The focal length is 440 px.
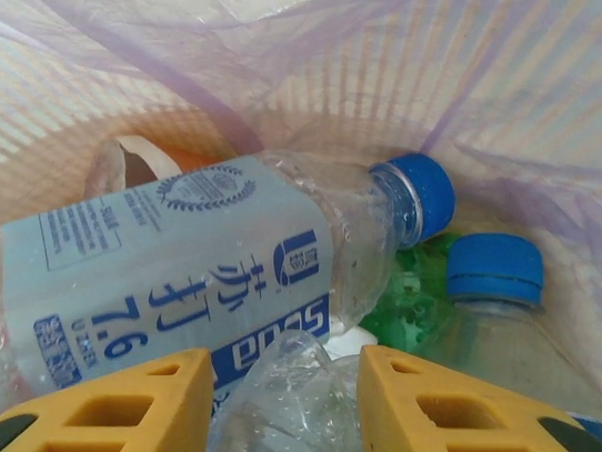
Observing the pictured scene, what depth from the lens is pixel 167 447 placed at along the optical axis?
0.205 feet

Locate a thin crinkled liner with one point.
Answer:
(297,12)

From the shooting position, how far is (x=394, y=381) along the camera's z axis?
7.6cm

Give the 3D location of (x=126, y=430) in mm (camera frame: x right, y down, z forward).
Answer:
(-25, 29, 61)

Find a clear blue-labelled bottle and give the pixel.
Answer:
[187, 268]

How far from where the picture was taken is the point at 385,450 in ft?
0.243

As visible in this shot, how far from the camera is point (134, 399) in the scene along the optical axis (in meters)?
0.072

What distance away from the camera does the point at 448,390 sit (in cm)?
7.4

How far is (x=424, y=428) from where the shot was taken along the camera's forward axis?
6.3 centimetres

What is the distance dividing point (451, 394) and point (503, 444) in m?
0.013

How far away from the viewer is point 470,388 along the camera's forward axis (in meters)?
0.075

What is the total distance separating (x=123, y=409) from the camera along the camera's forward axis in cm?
7.3

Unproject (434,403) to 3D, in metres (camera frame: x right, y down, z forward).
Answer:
(0.022, 0.029, 0.074)
